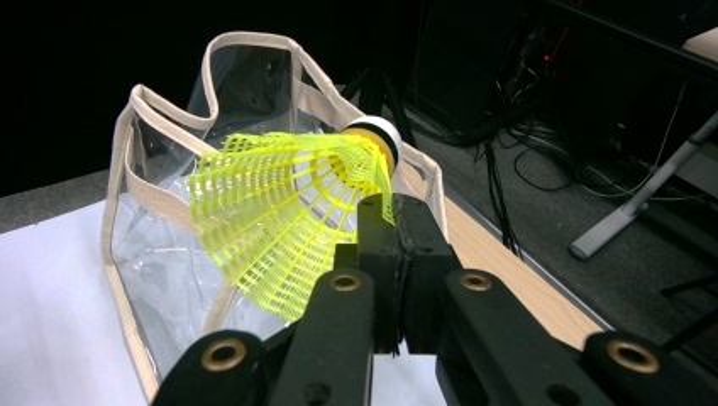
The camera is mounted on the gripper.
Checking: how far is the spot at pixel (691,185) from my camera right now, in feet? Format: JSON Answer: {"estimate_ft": 4.4}
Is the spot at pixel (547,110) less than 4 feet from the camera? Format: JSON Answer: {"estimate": false}
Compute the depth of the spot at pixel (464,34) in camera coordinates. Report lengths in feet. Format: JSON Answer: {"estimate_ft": 4.7}
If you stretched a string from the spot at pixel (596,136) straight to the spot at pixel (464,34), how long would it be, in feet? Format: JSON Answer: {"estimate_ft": 2.3}
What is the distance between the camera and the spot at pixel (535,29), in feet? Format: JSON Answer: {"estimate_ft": 5.0}
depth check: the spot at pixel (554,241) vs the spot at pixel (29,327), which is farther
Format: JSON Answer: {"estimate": "spot at pixel (554,241)"}
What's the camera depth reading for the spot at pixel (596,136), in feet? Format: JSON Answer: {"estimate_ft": 5.0}
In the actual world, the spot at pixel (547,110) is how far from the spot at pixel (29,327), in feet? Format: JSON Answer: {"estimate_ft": 6.4}
